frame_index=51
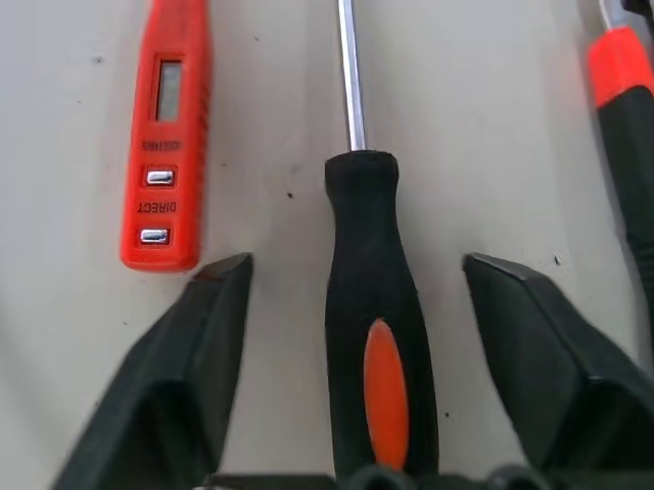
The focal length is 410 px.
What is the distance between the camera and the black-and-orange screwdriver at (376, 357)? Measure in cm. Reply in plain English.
The distance from the camera to the black-and-orange screwdriver at (376, 357) is 8.4 cm.
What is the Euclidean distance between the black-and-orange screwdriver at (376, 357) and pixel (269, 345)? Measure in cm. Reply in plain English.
The distance from the black-and-orange screwdriver at (376, 357) to pixel (269, 345) is 2.8 cm.
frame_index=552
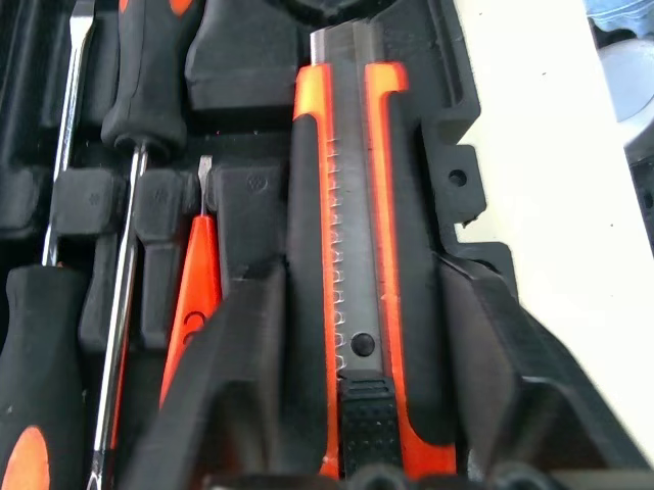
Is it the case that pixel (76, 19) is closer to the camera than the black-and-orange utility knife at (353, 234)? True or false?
False.
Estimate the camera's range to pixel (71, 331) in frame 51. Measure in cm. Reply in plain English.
The distance between the lens and pixel (71, 331) in frame 51 is 9.8 cm.
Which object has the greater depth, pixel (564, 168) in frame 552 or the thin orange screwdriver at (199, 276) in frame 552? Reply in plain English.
Depth comparison of pixel (564, 168) in frame 552 and the thin orange screwdriver at (199, 276) in frame 552: the farther is pixel (564, 168) in frame 552.
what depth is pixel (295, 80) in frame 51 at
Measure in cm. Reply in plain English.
The distance between the lens and pixel (295, 80) in frame 51 is 10.9 cm.
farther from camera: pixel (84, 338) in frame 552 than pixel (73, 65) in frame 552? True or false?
False.
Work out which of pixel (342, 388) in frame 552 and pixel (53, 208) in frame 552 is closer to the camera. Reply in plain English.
Looking at pixel (342, 388) in frame 552 and pixel (53, 208) in frame 552, what sits nearer the lens is pixel (342, 388) in frame 552.
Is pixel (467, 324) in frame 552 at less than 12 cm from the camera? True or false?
True.
